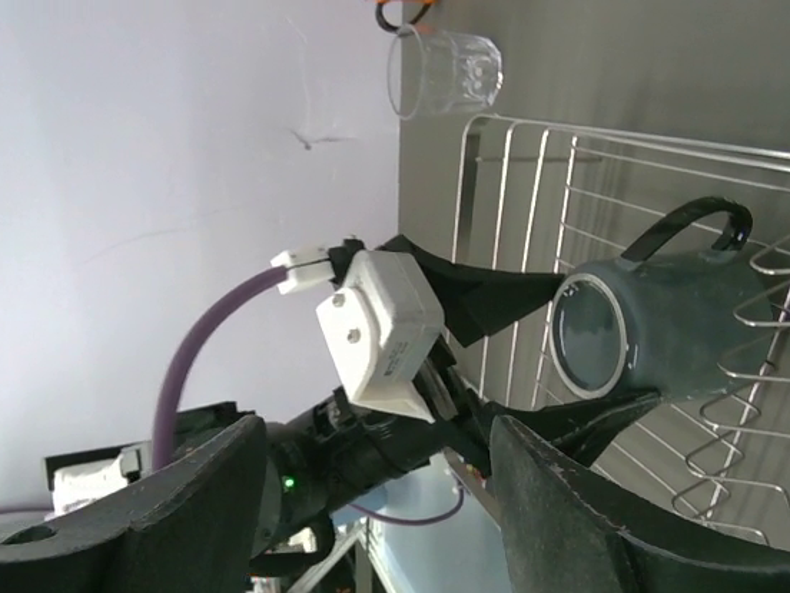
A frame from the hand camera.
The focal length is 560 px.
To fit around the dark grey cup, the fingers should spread 119 mm.
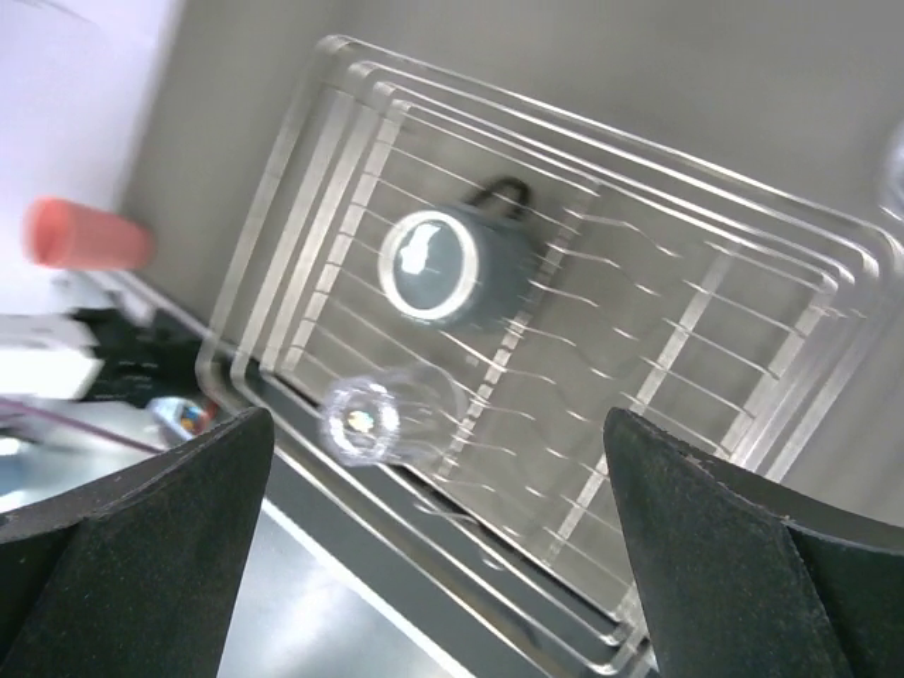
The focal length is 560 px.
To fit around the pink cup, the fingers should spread 68 mm.
